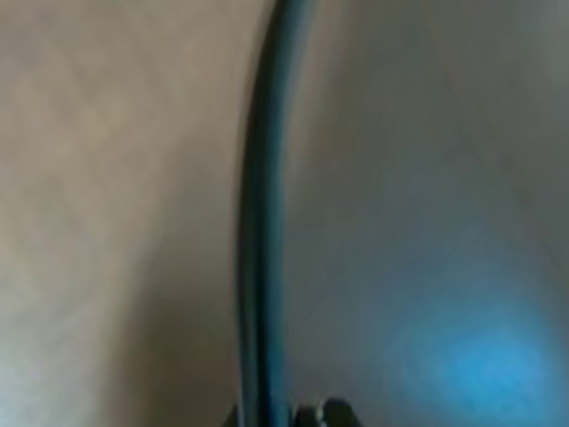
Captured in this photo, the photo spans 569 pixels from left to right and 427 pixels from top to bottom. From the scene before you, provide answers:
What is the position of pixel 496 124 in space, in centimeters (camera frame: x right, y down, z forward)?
(5.4, -2.3, 15.7)

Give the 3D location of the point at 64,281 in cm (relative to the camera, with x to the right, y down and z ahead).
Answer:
(-4.3, 1.3, 12.4)

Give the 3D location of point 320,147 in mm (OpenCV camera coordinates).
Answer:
(8, -15, 141)

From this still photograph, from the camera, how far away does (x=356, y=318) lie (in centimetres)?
14.0

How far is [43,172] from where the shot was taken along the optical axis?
0.408 ft

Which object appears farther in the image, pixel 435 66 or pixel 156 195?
pixel 435 66

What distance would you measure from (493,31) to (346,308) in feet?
0.27

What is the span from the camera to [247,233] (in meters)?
0.13

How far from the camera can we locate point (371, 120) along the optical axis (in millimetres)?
146

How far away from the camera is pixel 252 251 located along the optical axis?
0.13 m

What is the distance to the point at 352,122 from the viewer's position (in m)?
0.14

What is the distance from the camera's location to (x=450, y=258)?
150mm

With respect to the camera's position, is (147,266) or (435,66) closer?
(147,266)

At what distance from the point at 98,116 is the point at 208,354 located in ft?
0.18

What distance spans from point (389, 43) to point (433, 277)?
0.06 m

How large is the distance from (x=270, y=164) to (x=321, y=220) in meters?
0.02

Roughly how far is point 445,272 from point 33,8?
108 mm

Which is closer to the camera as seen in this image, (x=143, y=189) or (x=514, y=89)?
(x=143, y=189)

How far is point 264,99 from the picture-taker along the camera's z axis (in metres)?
0.14

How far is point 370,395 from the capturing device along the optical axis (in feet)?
0.46

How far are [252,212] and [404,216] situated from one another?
37 mm
